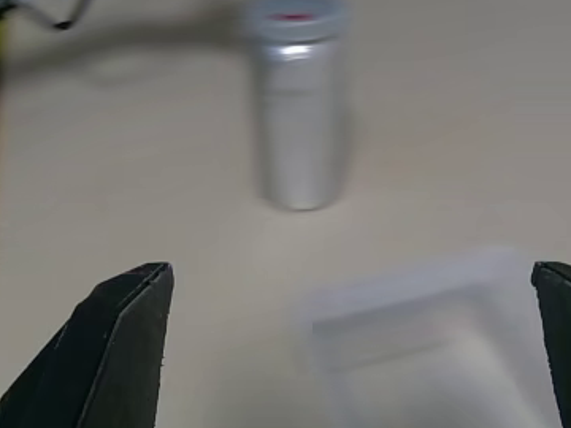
**Question:** Along the viewing direction, how far away is the bottle located at (298,99)?
**Answer:** 0.336 m.

**Question:** Depth of the surface at (524,357) from the viewer?
**Answer:** 0.263 m.

**Question:** In three-dimensional space, how far apart are the bottle located at (298,99) and the box located at (440,376)?
**Answer:** 0.161 m.

**Question:** Which lies at the greater depth: the surface at (554,328) or the box located at (440,376)?
**Answer:** The box located at (440,376).

**Question:** For this image, determine the depth of the surface at (233,40).
**Answer:** 0.612 m.

**Question:** Depth of the surface at (346,194) from the viewer?
**Answer:** 0.381 m.

